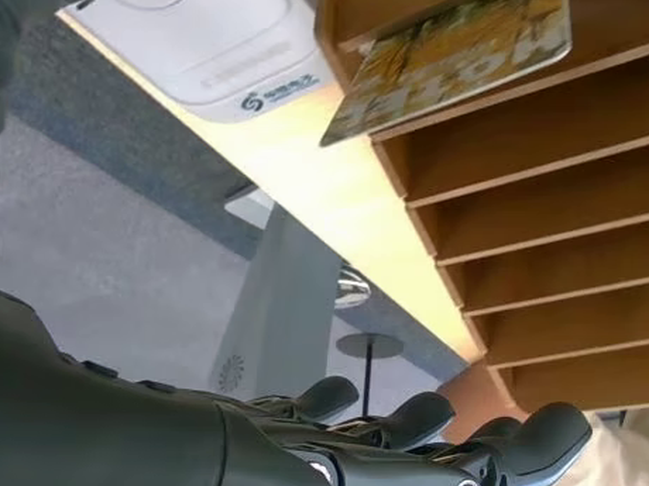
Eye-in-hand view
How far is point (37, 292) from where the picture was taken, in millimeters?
2151 mm
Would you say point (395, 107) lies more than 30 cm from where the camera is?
no
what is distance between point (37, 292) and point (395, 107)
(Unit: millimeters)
2249 mm
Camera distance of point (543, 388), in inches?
9.6 in
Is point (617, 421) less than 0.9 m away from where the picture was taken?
yes
